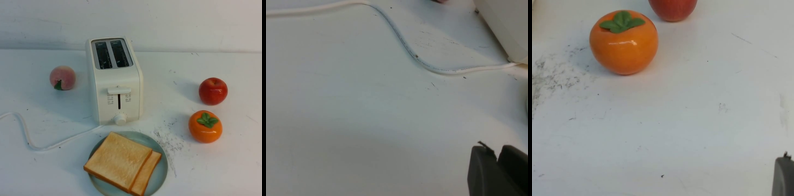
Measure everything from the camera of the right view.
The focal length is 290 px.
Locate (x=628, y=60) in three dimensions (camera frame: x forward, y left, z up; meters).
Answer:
(0.352, 0.041, 0.045)

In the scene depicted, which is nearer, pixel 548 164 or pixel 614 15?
pixel 548 164

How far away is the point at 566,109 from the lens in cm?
34.4

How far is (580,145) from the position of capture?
11.79 inches

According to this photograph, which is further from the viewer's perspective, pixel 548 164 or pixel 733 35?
pixel 733 35

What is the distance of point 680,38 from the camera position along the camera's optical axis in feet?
1.455

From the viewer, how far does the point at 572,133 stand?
31.4 cm

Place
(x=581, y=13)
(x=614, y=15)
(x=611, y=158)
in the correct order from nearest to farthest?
1. (x=611, y=158)
2. (x=614, y=15)
3. (x=581, y=13)

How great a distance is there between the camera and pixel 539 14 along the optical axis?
1.788 ft

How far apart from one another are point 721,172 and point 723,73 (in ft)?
0.502

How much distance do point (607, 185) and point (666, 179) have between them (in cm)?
5.3

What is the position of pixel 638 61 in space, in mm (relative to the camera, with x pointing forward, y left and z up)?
(356, 29, 45)

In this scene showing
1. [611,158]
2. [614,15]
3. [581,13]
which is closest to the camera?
[611,158]

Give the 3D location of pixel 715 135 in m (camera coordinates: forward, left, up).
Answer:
(0.289, -0.054, -0.039)

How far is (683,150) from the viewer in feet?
0.917

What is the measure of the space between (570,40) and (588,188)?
0.914ft

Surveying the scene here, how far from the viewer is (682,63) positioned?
1.296ft

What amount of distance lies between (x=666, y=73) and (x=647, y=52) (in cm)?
4.0

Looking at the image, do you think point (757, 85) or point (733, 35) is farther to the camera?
point (733, 35)

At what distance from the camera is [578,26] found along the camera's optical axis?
1.646 ft

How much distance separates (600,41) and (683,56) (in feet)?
0.378

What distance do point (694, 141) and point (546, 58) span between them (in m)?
0.263

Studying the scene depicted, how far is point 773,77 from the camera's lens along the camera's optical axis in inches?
13.82
